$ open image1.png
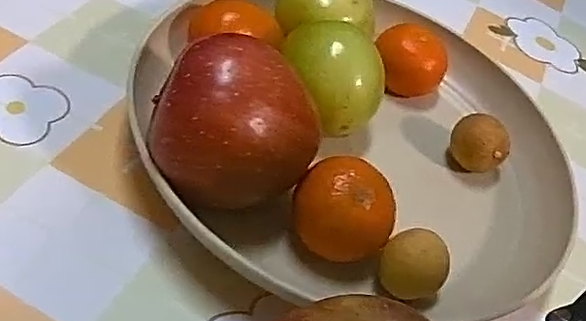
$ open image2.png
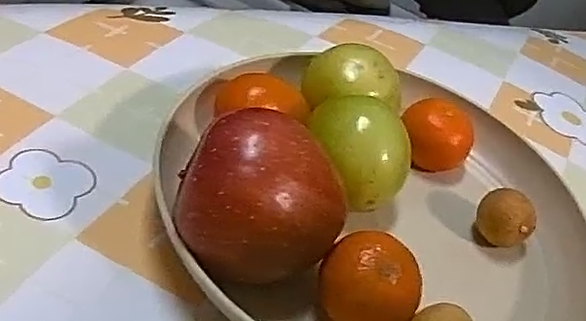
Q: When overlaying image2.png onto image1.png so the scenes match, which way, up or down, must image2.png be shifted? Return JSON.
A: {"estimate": "up"}
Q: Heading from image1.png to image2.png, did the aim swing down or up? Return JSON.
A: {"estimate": "up"}
